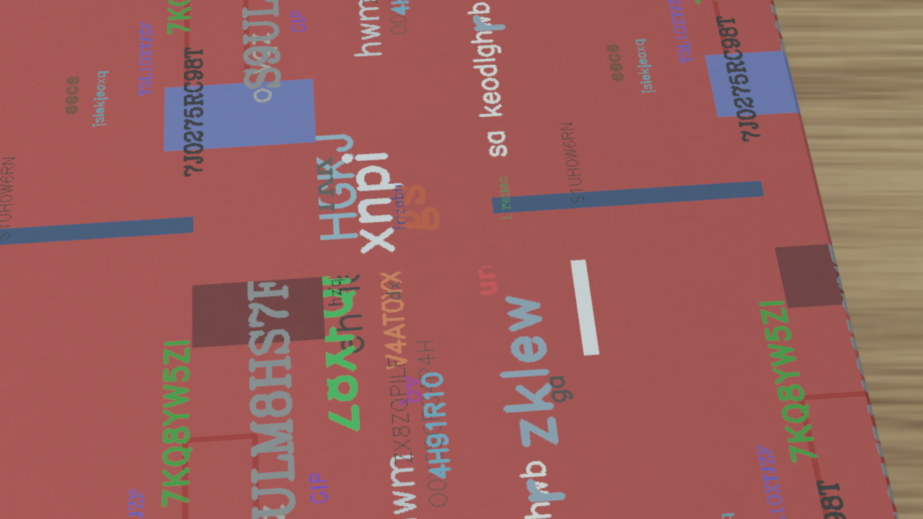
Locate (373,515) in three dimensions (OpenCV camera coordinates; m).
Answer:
(-0.014, 0.041, 0.300)

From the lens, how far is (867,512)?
30.1 cm

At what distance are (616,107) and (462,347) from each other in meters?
0.060

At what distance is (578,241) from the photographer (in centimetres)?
33.2

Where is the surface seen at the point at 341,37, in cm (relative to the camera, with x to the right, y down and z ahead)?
(-2.3, -4.2, 36.0)

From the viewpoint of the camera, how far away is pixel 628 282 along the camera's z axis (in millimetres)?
327

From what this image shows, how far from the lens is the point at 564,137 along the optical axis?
1.134 ft

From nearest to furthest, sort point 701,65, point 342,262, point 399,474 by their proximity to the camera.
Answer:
1. point 399,474
2. point 342,262
3. point 701,65

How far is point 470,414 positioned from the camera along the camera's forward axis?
1.022 feet

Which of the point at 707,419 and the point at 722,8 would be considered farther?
the point at 722,8

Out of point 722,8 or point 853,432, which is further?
point 722,8

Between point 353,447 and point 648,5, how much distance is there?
4.38 inches

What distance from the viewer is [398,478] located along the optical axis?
0.304 m

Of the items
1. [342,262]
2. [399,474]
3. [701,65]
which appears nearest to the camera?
[399,474]

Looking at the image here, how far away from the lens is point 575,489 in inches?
11.94

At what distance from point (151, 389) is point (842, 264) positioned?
0.157 meters

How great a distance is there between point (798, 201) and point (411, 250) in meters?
0.069

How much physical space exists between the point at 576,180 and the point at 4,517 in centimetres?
11.5

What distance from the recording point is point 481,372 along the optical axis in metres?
0.316

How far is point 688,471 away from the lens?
12.02 inches

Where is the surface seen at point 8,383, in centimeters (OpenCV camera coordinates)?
(-7.5, 2.0, 31.5)

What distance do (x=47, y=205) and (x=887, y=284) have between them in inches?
6.82
